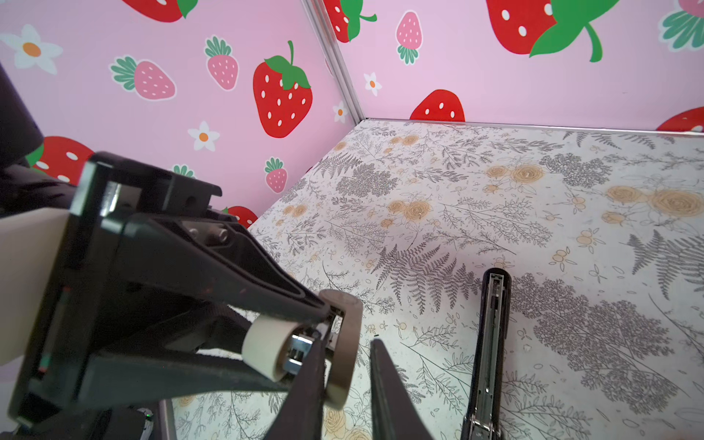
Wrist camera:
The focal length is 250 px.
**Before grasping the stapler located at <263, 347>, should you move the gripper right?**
No.

